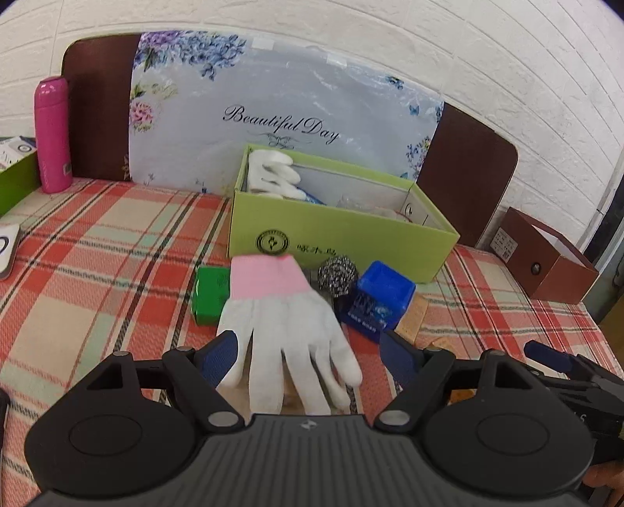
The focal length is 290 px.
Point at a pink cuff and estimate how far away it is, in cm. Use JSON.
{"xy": [256, 277], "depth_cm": 27.0}
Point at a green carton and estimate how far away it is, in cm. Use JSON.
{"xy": [308, 231], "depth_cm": 30.5}
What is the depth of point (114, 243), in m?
0.29
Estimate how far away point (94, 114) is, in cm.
32.9
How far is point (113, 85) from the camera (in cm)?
30.8
